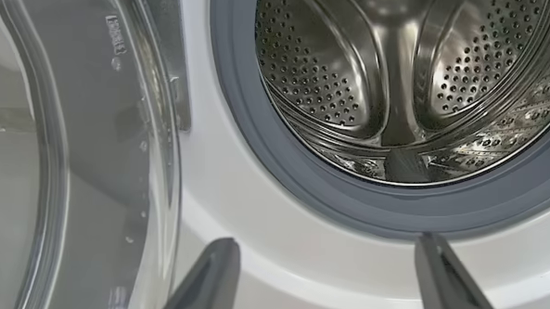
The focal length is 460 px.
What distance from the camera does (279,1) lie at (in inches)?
24.48

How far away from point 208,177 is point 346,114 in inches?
14.38

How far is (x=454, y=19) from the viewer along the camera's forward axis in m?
0.614

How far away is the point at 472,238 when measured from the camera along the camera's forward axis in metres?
0.381

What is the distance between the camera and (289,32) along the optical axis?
25.30 inches

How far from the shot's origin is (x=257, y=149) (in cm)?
35.7

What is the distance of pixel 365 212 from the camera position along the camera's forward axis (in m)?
0.382

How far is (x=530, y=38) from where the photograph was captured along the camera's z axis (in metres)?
0.614

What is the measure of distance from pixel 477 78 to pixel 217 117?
0.472m

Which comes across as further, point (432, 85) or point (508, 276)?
point (432, 85)

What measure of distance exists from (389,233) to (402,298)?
76mm

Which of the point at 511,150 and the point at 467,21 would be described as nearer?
the point at 511,150

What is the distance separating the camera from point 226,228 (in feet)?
1.283

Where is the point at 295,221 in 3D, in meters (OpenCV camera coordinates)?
(0.017, 0.056, 0.387)

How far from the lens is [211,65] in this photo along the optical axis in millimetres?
326

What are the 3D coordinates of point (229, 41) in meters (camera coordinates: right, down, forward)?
(-0.031, -0.077, 0.320)

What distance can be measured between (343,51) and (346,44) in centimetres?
1.2

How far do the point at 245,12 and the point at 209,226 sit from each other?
0.573 feet

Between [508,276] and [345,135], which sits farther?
[345,135]

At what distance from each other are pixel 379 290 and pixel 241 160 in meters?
0.181

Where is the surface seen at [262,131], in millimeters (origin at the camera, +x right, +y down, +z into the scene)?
(-9, -18, 354)
